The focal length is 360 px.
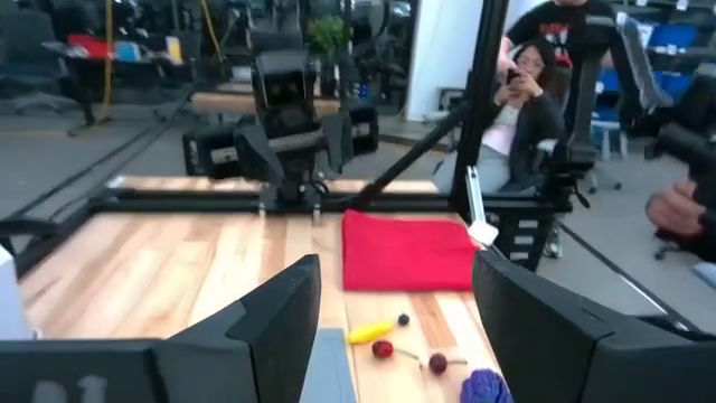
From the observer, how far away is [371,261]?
0.596 metres

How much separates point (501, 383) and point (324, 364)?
0.188 meters

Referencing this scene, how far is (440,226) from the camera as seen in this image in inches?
28.36

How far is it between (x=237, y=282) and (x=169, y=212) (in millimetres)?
283

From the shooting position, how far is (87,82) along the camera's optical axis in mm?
3992

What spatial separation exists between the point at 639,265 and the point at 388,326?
272.1 centimetres

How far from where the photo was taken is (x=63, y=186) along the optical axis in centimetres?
267.3

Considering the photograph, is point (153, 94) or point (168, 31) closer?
point (168, 31)

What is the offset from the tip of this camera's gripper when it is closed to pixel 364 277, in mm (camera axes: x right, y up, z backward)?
(-6, -91, -447)

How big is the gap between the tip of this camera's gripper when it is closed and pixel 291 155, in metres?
0.315

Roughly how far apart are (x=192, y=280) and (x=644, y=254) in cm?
307.2

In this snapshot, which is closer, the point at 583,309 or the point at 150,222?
the point at 583,309

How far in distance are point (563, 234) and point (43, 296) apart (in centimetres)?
304.3

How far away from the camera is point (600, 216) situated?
3130 millimetres

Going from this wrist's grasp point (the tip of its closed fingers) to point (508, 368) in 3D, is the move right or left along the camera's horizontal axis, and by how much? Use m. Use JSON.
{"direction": "right", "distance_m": 0.025}

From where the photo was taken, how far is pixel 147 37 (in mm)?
3785

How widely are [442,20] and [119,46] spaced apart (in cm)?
330.6

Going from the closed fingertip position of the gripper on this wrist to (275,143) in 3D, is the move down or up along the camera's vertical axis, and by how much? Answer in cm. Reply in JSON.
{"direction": "up", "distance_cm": 8.4}

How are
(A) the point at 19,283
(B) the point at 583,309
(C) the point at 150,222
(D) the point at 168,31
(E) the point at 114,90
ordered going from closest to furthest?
(B) the point at 583,309 → (A) the point at 19,283 → (C) the point at 150,222 → (D) the point at 168,31 → (E) the point at 114,90

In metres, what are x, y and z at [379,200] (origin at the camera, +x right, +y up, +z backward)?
(0.040, 0.010, -0.796)

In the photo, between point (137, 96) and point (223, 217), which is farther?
point (137, 96)

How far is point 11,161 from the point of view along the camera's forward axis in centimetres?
301.3

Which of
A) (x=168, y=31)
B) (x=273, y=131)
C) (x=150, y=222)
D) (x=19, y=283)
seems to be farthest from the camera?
(x=168, y=31)

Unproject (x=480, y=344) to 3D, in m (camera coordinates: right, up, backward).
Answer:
(0.150, -0.175, -0.457)

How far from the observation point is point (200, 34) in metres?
3.774

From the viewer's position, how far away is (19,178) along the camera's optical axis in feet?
8.979

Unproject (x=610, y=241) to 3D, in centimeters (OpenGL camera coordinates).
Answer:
(188.9, -27.2, -273.0)
